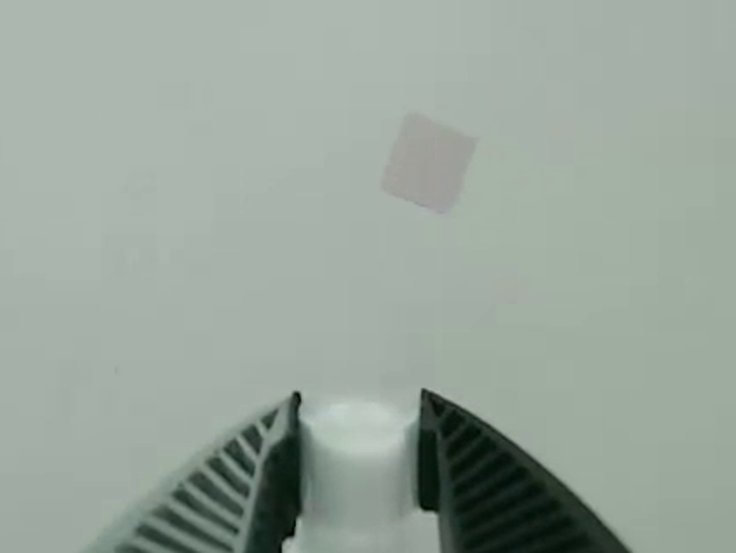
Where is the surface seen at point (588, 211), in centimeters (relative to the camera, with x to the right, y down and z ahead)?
(15.9, -4.7, 55.9)

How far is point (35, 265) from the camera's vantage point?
0.478 meters

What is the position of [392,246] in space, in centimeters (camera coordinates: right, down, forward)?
(1.7, -2.1, 53.4)

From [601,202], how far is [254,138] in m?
0.250

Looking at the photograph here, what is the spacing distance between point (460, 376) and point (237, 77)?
26.1cm

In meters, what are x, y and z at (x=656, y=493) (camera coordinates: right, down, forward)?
(0.244, 0.183, 0.650)

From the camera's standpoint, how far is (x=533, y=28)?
0.511 meters

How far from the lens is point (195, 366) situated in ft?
1.707

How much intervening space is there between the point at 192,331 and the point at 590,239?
0.289m

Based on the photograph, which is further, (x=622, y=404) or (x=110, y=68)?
(x=622, y=404)

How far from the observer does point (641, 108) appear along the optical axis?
0.544m

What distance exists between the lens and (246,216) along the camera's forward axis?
502mm

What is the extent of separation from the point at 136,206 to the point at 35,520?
0.706 ft

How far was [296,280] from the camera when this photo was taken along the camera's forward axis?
52.4 cm

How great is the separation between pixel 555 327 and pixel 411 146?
18.0cm

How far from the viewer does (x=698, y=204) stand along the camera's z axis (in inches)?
22.68

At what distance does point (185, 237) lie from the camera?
0.496 meters

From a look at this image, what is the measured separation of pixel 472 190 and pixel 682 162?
0.530 ft

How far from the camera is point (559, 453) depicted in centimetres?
61.3
